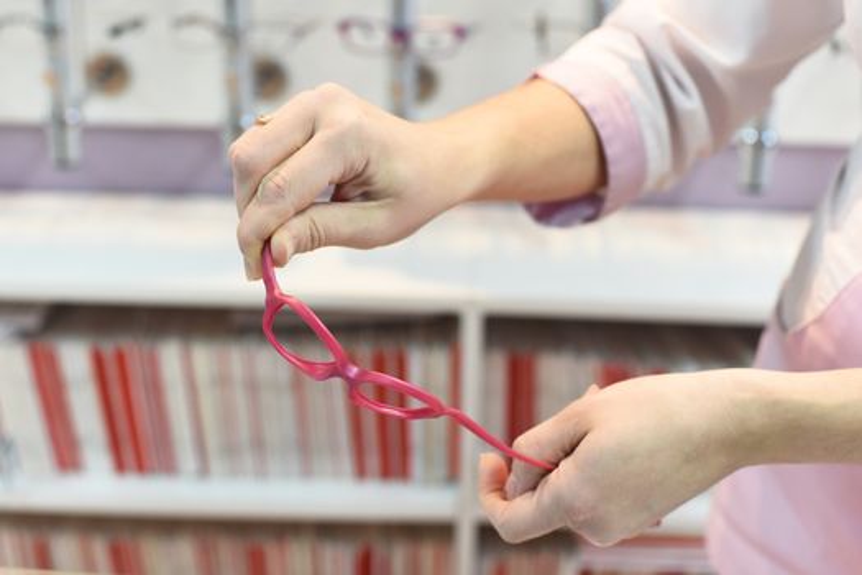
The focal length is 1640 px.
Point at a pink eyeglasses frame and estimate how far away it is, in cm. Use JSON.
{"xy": [362, 373], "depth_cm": 88.7}
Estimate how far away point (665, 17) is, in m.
1.05
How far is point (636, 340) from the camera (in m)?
1.74
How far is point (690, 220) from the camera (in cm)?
186.4
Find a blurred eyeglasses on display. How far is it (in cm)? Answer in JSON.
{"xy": [404, 38], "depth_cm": 167.3}
